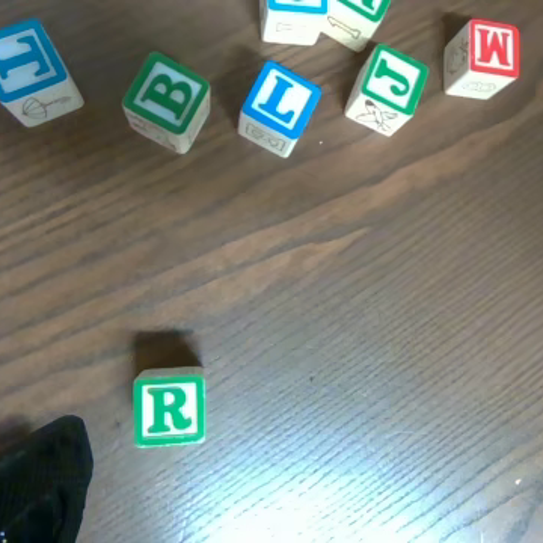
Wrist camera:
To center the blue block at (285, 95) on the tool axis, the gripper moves 1in left and 2in up.
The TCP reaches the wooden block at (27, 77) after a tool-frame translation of 5in left, 2in up and 6in forward.
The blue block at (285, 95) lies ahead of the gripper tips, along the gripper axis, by 7in.
